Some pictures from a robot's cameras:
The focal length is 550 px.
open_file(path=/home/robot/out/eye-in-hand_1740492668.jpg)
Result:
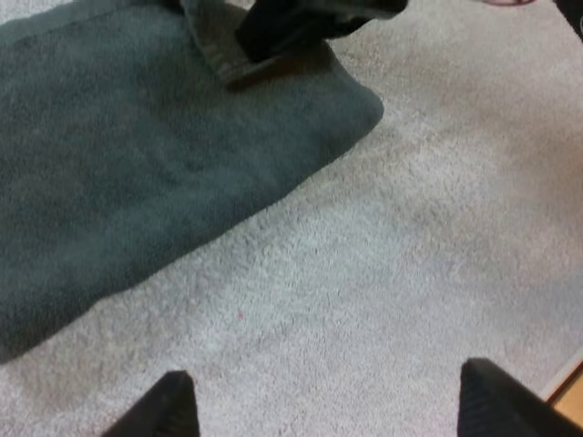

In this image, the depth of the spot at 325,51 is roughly 0.40 m.
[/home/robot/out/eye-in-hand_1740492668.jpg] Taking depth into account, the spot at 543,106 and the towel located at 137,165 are 0.36 m apart.
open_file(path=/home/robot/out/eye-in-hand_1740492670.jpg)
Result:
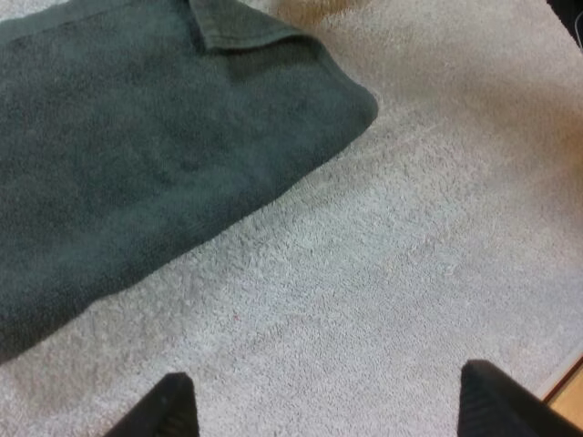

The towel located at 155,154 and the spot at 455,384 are 0.24 m apart.
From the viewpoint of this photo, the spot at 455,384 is 0.37 m away.
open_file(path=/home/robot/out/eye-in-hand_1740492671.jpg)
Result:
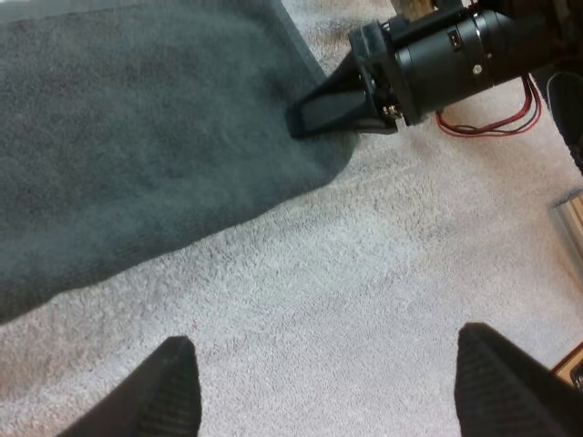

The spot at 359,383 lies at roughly 0.37 m from the camera.
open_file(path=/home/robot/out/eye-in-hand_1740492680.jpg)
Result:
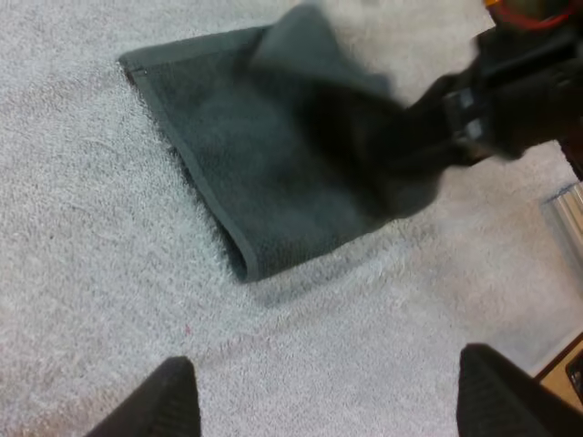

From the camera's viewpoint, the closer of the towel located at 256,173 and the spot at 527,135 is the spot at 527,135.
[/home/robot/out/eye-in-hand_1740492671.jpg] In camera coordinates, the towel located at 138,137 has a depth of 0.33 m.
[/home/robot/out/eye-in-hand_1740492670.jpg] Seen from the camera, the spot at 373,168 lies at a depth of 0.39 m.
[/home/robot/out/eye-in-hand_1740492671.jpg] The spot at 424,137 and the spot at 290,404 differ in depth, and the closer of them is the spot at 290,404.
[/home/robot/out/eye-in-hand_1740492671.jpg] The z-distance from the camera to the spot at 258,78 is 0.40 m.
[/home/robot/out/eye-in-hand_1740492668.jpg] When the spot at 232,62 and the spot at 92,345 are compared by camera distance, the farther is the spot at 232,62.
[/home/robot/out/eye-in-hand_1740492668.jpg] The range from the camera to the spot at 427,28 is 0.46 m.
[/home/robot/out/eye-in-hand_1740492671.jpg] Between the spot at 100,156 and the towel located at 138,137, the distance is 0.03 m.
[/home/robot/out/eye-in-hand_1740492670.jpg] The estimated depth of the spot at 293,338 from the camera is 0.32 m.
